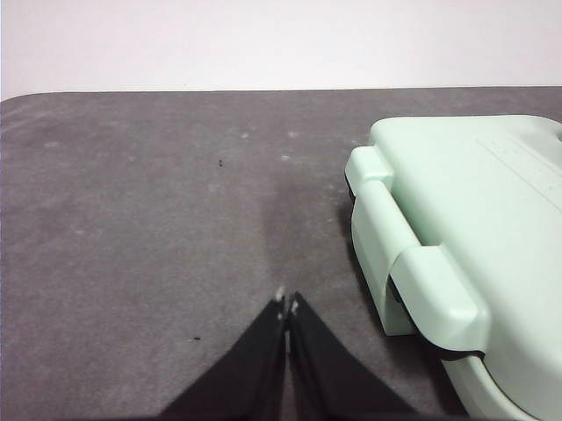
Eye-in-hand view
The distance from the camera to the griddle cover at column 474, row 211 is 21.8 centimetres.
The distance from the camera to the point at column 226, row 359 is 8.4 centimetres.
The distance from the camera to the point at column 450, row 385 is 22.5 centimetres.
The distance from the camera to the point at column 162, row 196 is 38.7 centimetres.
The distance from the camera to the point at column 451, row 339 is 17.3 centimetres.
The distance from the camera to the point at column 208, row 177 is 42.2 centimetres.
